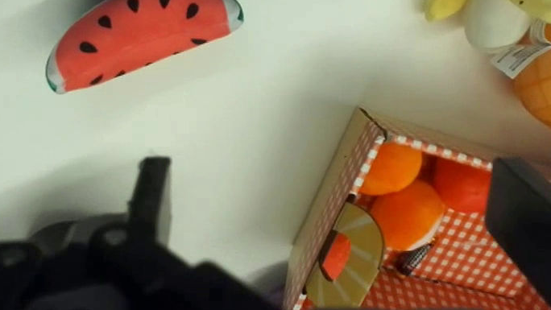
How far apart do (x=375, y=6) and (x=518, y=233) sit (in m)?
0.31

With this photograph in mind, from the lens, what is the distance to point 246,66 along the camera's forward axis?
44.7cm

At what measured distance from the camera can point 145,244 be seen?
0.11 metres

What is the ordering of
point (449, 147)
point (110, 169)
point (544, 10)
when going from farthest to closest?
point (110, 169), point (449, 147), point (544, 10)

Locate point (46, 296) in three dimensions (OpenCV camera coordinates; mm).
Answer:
(-42, 26, 107)

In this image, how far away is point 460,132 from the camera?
49.6 centimetres

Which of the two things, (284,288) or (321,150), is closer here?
(321,150)

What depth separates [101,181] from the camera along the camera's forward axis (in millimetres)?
479

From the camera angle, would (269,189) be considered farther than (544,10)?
Yes

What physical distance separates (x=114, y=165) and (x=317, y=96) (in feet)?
0.57

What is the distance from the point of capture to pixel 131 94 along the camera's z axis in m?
0.45

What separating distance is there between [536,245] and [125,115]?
359 millimetres

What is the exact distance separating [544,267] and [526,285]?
0.46 meters

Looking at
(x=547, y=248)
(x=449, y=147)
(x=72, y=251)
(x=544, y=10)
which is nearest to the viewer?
(x=72, y=251)

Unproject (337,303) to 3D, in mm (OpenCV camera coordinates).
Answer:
(39, 96, 402)

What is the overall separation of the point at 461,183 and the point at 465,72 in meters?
0.09

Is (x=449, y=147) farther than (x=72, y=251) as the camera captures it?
Yes

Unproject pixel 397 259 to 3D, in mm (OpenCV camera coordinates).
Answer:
(104, 90, 537)

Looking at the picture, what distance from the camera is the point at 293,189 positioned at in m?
0.51

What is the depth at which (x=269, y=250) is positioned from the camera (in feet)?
1.75

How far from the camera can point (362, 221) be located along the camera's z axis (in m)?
0.38

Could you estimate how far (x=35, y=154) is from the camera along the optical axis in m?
0.46

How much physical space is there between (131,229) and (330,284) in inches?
11.96
